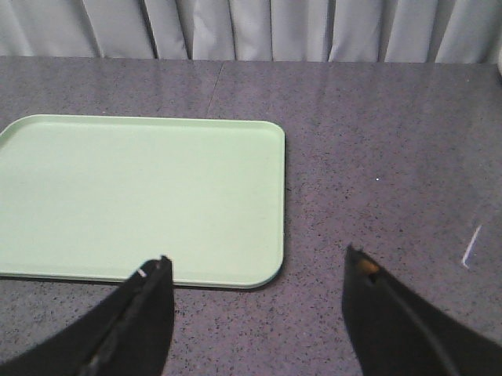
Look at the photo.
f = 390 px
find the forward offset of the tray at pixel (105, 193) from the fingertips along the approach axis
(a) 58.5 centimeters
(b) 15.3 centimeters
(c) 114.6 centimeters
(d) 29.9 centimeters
d
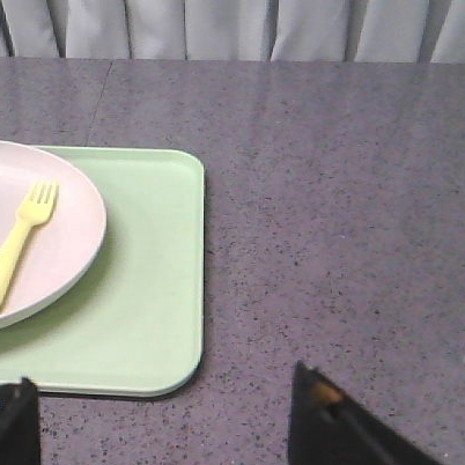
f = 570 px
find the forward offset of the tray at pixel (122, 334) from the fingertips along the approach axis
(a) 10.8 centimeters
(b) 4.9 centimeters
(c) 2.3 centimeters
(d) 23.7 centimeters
d
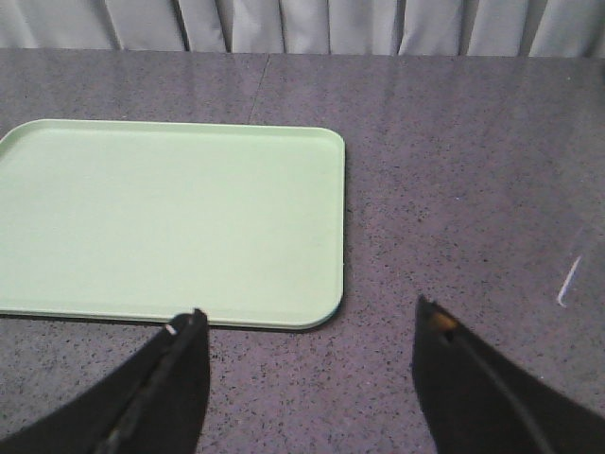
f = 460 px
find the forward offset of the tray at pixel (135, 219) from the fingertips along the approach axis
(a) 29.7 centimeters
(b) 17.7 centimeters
a
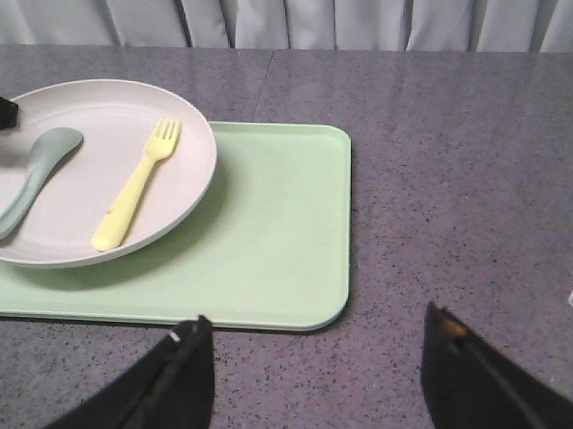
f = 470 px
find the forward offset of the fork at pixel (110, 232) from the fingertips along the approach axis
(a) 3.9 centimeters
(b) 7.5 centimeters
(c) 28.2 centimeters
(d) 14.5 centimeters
c
